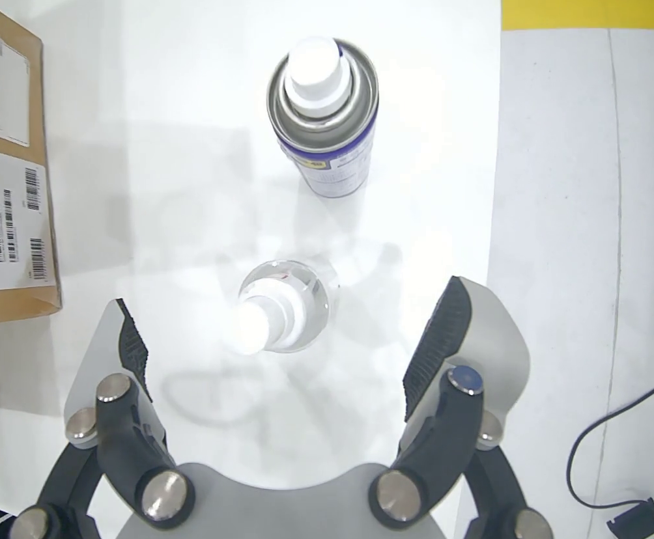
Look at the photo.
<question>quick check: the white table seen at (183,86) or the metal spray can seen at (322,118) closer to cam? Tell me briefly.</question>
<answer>the metal spray can</answer>
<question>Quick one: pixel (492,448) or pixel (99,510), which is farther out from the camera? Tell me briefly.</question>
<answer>Pixel (99,510), by depth.</answer>
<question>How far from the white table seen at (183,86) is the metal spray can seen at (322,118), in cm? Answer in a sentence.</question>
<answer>It comes to 17 cm.</answer>
